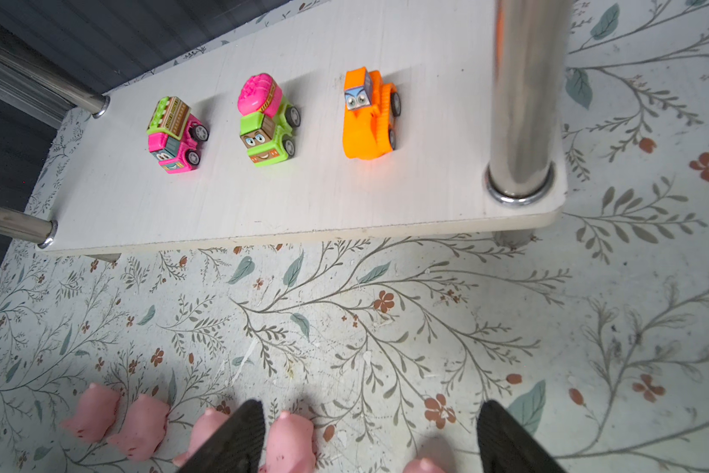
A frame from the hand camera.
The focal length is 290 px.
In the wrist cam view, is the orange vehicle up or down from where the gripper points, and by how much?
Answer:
Just 9 cm up.
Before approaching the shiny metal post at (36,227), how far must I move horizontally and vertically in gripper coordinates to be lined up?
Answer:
The sideways and vertical offset from the gripper's axis to the shiny metal post at (36,227) is 34 cm to the left and 3 cm down.
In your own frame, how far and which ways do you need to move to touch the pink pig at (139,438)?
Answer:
19 cm to the left, 15 cm down and 9 cm forward to reach the pink pig at (139,438).
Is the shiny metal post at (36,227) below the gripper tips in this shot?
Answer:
No.
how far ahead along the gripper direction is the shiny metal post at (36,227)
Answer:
Something like 22 cm.
